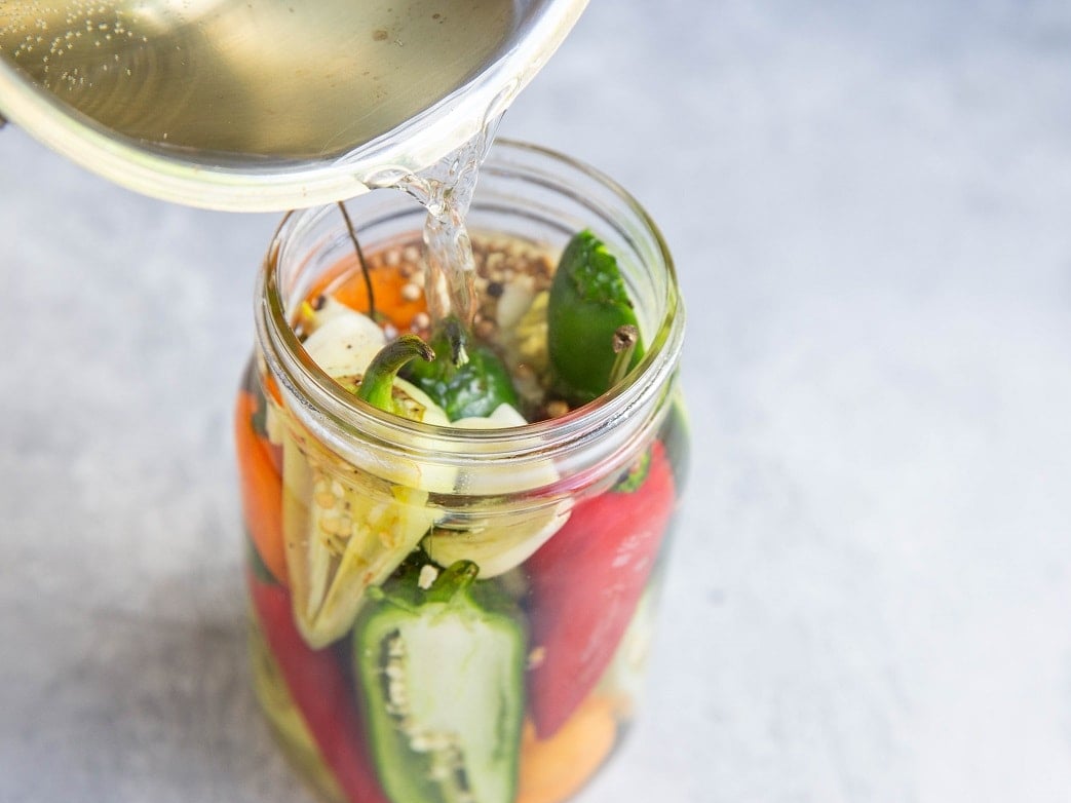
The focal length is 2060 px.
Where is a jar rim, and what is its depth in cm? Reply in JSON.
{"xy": [474, 438], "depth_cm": 38.4}
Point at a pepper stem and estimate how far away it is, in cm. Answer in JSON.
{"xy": [361, 261], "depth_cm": 43.1}
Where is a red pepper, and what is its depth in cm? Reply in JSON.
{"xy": [593, 587], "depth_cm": 42.4}
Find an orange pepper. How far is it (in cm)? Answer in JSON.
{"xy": [260, 489], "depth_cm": 43.0}
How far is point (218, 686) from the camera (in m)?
0.510
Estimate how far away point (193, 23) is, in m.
0.373
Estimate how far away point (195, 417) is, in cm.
56.0
